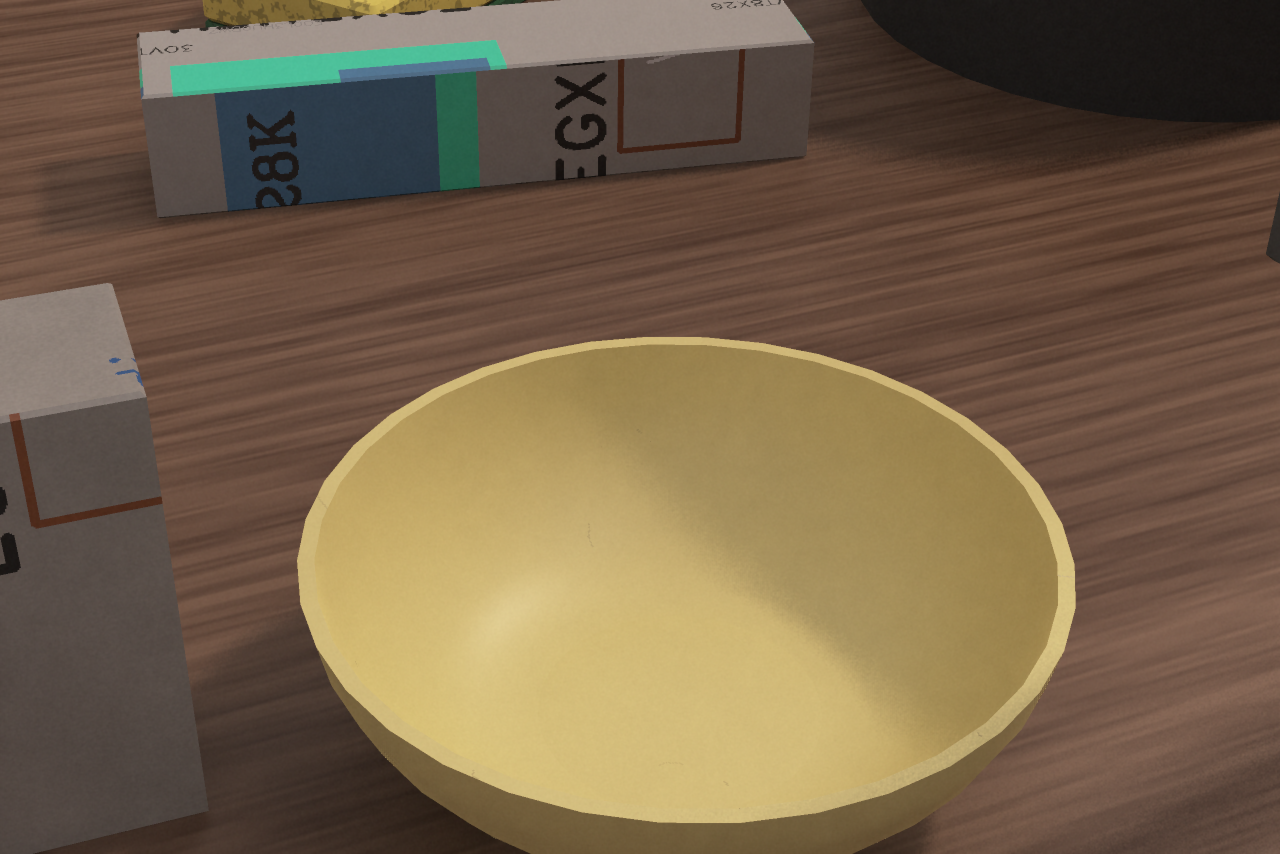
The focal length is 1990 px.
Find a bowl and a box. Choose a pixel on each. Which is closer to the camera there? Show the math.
Bowl: at (685, 598), depth: about 40.7 cm
Box: at (467, 99), depth: about 54.4 cm
Depths: 40.7 < 54.4
Closer: bowl
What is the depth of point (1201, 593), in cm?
41.8
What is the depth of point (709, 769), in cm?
36.7
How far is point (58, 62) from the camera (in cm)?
62.5
